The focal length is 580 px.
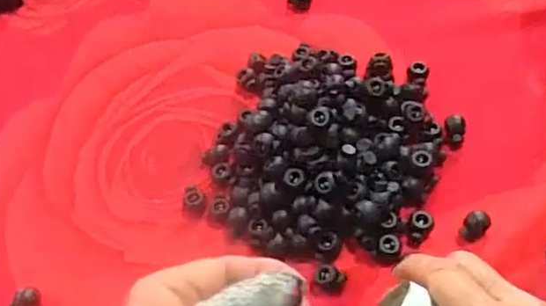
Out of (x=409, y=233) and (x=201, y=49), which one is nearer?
(x=409, y=233)

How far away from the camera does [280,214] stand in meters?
0.357

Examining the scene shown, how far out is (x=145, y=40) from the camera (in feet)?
1.505

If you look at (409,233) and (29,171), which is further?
(29,171)

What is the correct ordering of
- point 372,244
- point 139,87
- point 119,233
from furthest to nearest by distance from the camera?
point 139,87
point 119,233
point 372,244

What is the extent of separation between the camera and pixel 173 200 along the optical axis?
38.1 centimetres

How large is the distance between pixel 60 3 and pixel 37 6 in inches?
0.75

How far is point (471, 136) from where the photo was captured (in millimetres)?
384

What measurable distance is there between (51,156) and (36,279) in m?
0.091

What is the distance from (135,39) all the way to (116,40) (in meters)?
0.015

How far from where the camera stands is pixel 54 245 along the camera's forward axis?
367 millimetres

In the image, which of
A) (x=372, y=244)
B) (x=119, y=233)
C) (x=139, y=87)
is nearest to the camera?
(x=372, y=244)

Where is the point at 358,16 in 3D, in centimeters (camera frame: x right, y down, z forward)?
(6.7, -10.7, 44.9)

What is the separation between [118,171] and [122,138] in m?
0.027

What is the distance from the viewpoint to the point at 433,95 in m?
0.403

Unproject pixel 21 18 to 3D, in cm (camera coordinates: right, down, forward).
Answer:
(-20.9, -11.2, 47.5)

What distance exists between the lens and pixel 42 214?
37.9cm

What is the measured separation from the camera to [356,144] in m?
0.362

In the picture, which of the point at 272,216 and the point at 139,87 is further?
the point at 139,87

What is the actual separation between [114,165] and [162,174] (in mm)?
36

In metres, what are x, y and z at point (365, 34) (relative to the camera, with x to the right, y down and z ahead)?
(0.071, -0.090, 0.438)

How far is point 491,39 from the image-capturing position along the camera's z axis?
1.396 ft

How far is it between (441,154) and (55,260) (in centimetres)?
25.6
